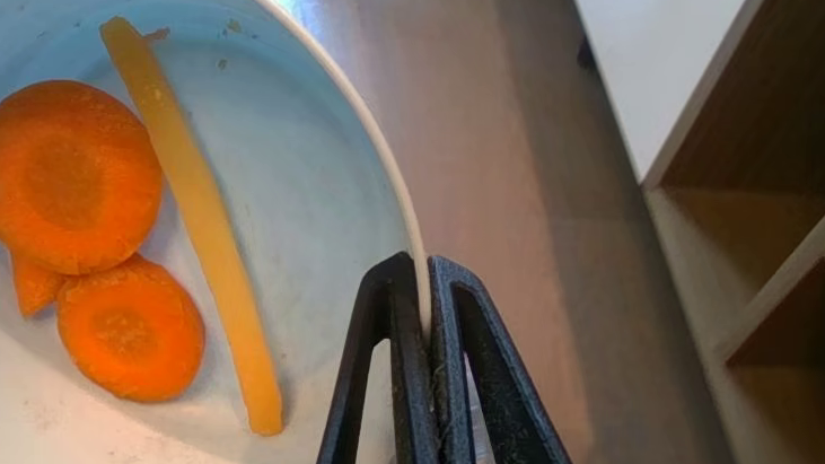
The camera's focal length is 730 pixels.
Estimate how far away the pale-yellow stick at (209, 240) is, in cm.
16.3
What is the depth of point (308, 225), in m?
0.169
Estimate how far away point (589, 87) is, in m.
0.940
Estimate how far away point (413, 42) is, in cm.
95.1
